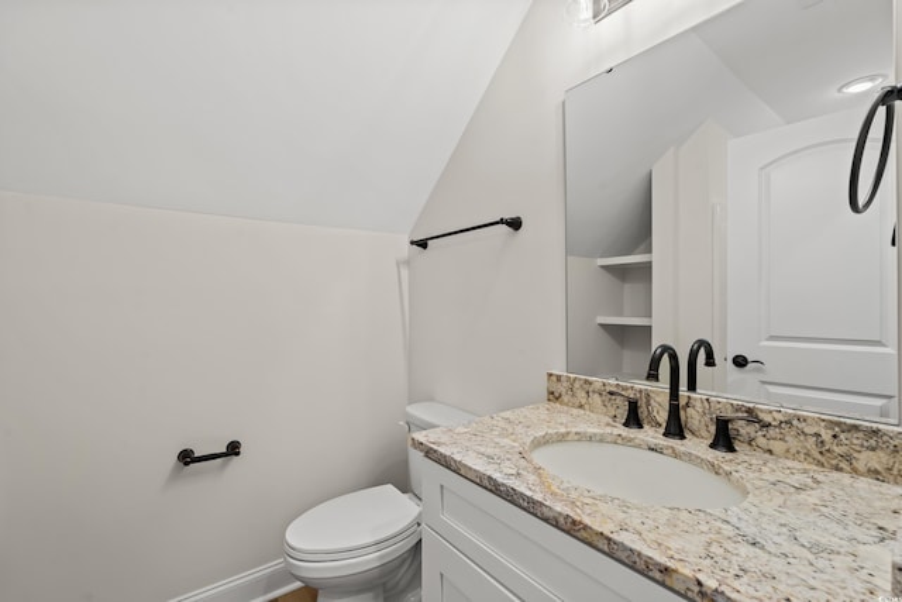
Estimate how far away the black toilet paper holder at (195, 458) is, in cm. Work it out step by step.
Endpoints: (177, 459), (241, 448)
True size ≈ 24.2 cm
Size in pixels = √((241 - 177)² + (459 - 448)²) = 65 px
Focal length ≈ 390 px
Distance from the camera = focal length · true size / size in pixels = 390 · 24.2 / 65 = 145.2 cm
